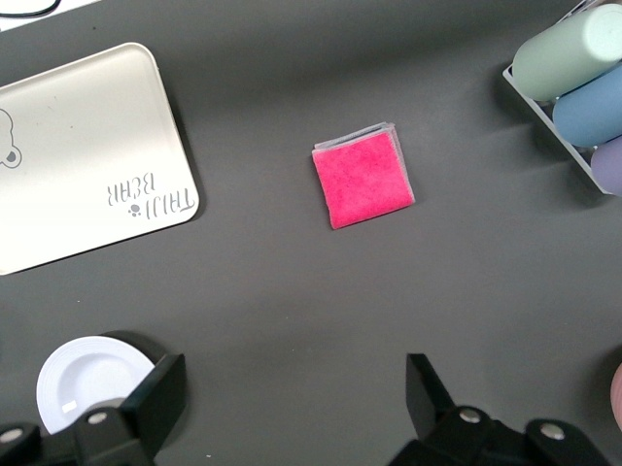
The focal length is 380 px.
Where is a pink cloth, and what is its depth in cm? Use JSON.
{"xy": [364, 174], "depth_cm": 52.3}
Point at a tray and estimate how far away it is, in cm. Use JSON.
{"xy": [78, 146], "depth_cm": 57.0}
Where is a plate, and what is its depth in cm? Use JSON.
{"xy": [87, 378], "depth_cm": 61.6}
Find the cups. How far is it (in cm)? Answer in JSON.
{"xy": [574, 67], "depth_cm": 38.3}
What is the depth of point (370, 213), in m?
0.530
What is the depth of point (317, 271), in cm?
56.5
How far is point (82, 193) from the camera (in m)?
0.580
